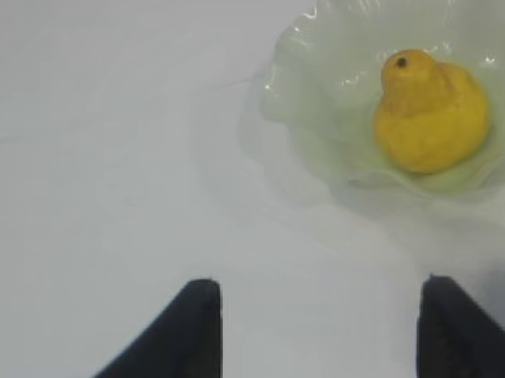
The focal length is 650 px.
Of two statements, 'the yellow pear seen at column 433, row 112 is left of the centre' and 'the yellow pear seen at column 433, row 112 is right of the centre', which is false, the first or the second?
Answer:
the first
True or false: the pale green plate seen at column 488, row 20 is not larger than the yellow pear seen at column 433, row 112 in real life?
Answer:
false
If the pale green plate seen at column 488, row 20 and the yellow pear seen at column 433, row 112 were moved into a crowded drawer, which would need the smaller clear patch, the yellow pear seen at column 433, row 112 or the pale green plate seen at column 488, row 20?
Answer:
the yellow pear
